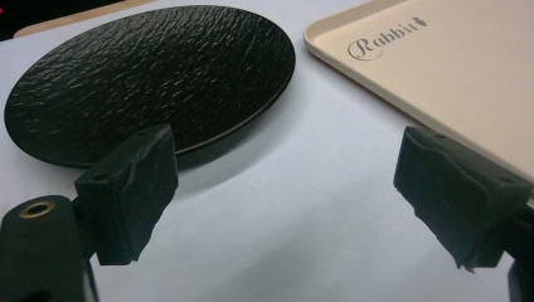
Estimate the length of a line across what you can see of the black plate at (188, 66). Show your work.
True size ≈ 20.5 cm
Edges: (6, 104), (293, 64)
Apparent size = √((293 - 6)² + (104 - 64)²) = 290 px
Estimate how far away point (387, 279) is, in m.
0.118
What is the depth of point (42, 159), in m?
0.153
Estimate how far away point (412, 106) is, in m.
0.180
